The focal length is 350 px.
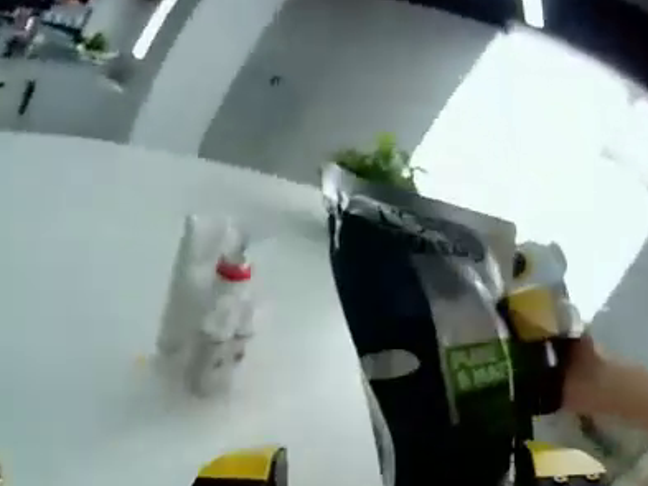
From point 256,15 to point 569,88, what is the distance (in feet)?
8.02

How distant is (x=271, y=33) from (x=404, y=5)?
1.36 meters

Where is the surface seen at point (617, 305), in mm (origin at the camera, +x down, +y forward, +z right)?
(330, 1616, 1843)

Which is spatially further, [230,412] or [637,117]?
[637,117]

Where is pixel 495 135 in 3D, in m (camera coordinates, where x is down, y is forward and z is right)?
(-0.807, 2.197, 1.169)

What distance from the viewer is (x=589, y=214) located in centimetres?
181.9

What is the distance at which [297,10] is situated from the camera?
3.04 metres

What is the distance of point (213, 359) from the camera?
1.050 feet

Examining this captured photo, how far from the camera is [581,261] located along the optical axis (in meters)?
1.84

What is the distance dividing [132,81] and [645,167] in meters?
3.88

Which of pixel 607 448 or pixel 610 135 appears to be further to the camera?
pixel 610 135

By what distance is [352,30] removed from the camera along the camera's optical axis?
276.7 centimetres

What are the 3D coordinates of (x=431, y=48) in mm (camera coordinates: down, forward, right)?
(-1614, 2431, 769)

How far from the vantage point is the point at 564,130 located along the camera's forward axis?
1924 mm

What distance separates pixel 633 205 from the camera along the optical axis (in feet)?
5.35

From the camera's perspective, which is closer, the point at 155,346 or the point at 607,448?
the point at 155,346

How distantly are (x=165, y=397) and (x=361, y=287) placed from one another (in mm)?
302

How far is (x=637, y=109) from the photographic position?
1598mm

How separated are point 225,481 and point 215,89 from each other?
3070 millimetres

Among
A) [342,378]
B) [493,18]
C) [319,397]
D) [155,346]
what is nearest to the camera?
[155,346]

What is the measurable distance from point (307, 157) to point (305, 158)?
20mm

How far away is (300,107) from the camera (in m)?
2.96

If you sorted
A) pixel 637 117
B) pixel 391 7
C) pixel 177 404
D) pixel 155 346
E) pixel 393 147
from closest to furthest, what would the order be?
1. pixel 177 404
2. pixel 155 346
3. pixel 393 147
4. pixel 637 117
5. pixel 391 7
